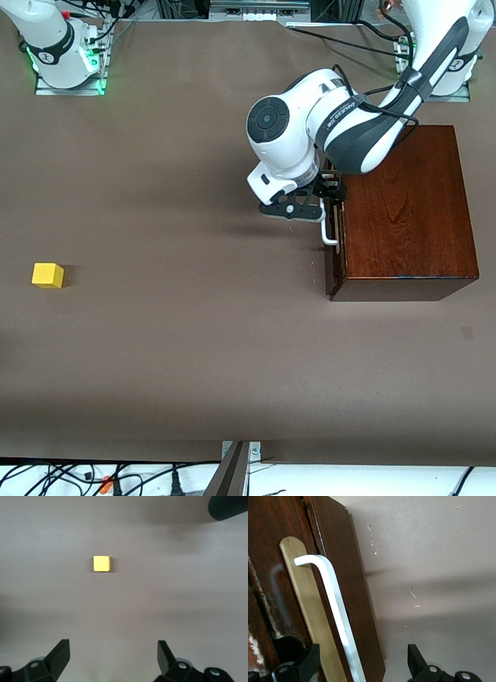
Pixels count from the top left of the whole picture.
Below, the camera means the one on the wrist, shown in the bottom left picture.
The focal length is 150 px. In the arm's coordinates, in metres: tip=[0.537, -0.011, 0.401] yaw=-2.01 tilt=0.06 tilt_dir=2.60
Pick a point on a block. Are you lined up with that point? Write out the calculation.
Block: at (101, 563)
Where the gripper would land: (121, 586)
Error right in the picture ~ -0.063 m
Error up in the picture ~ 0.087 m
Picture right, in the arm's axes = (cos(yaw), sin(yaw)) = (cos(-2.01), sin(-2.01)) = (-0.425, -0.905)
Picture up, in the arm's axes = (-sin(yaw), cos(yaw)) = (0.905, -0.425)
Move = error right * picture right + error up * picture up = -0.063 * (-0.425, -0.905) + 0.087 * (0.905, -0.425) = (0.106, 0.020) m
Goal = tip + move = (0.537, -0.011) + (0.106, 0.020) = (0.643, 0.009) m
Distance to move = sqrt(0.106**2 + 0.020**2) = 0.108 m
Lined up (within 0.02 m)? 0.108 >= 0.02, so no
